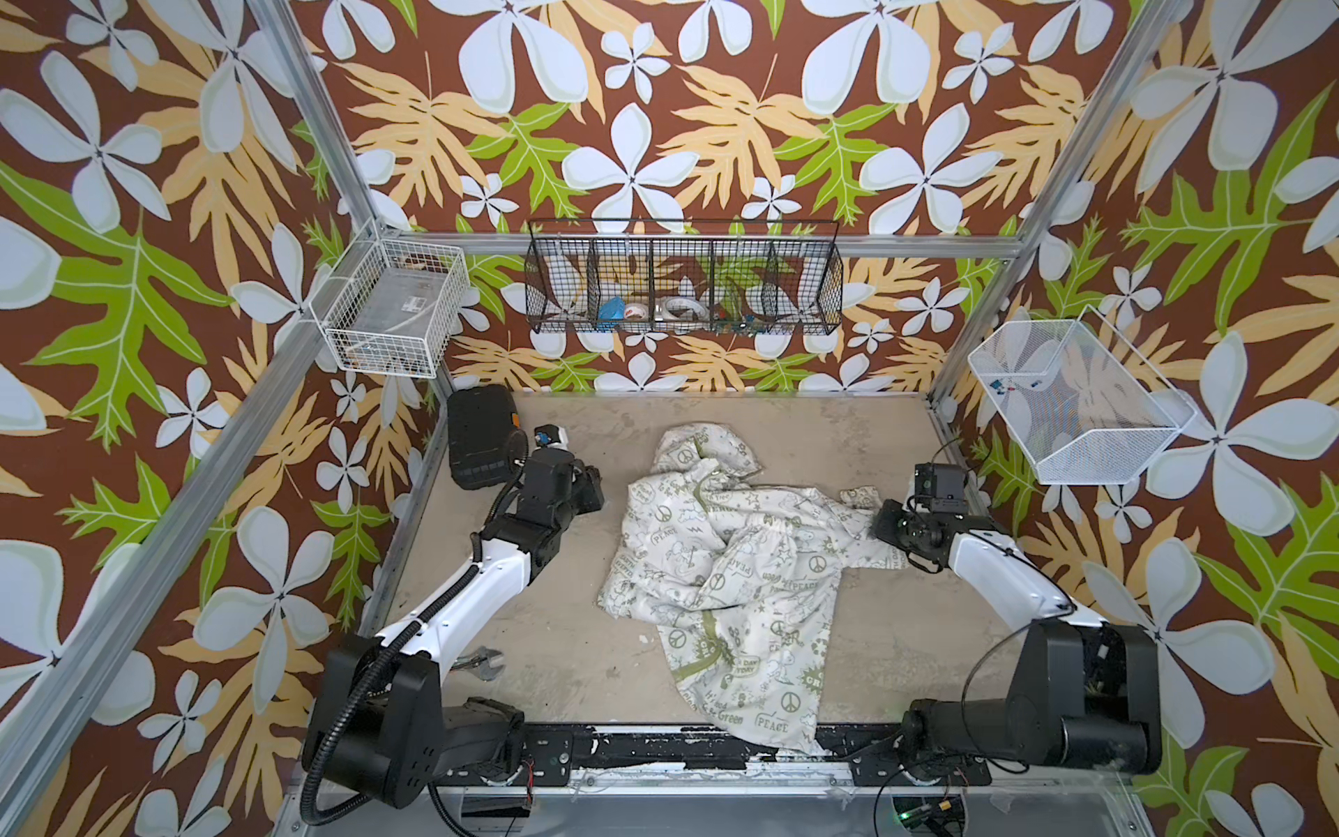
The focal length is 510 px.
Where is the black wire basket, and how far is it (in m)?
(655, 274), 0.991 m
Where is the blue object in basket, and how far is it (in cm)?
(612, 308), 94.5 cm
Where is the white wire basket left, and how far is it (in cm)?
(390, 302), 87.7 cm
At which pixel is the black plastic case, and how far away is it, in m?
(485, 441), 1.065 m
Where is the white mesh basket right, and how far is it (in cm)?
(1080, 406), 83.3 cm
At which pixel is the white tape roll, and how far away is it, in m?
(700, 310), 0.992 m
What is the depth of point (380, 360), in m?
0.807
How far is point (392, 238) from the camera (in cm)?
92.8
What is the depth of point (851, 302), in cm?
106.8
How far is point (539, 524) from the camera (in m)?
0.648
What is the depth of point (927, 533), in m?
0.670
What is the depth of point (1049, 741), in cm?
42.6
